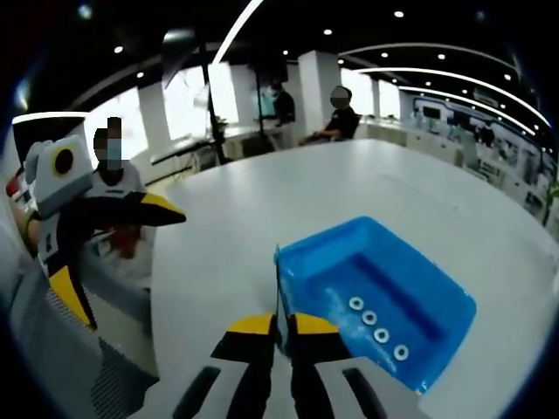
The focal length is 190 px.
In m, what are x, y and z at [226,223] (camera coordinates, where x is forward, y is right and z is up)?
(0.322, -0.098, 0.001)

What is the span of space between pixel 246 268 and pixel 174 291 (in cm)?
10.3

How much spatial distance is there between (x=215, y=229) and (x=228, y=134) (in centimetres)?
207.0

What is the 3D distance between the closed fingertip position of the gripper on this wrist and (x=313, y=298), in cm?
6.2

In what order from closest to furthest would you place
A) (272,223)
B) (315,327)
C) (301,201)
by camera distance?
(315,327), (272,223), (301,201)

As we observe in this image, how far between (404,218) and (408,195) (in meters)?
0.109

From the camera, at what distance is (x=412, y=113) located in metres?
3.800

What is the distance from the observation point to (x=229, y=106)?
318.9cm

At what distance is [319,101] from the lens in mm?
2945

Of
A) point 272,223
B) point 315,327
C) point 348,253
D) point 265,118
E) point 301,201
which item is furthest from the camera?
point 265,118

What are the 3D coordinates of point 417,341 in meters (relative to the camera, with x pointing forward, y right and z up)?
(0.113, 0.129, -0.112)

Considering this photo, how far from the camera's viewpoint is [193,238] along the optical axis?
0.960ft

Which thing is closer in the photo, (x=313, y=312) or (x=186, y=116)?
(x=313, y=312)

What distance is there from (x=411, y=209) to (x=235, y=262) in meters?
0.335

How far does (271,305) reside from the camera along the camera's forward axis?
18.0 cm

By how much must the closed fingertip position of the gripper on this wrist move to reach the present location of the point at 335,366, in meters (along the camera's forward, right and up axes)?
(-0.075, 0.016, 0.010)

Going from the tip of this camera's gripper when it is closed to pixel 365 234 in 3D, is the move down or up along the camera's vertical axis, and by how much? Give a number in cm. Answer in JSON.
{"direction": "up", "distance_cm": 4.9}

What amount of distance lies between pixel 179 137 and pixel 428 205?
4.087m

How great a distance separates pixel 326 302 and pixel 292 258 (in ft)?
0.192

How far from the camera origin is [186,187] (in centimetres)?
52.6

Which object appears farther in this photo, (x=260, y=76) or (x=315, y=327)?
(x=260, y=76)

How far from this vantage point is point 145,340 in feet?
0.479

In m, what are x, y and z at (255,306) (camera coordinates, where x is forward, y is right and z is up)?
(0.180, -0.027, -0.088)

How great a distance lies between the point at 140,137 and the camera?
2671mm

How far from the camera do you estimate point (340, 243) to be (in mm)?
197

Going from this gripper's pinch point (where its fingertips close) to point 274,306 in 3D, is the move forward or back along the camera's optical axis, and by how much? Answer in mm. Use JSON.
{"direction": "forward", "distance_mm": 54}

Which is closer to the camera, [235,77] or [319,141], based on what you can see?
[319,141]
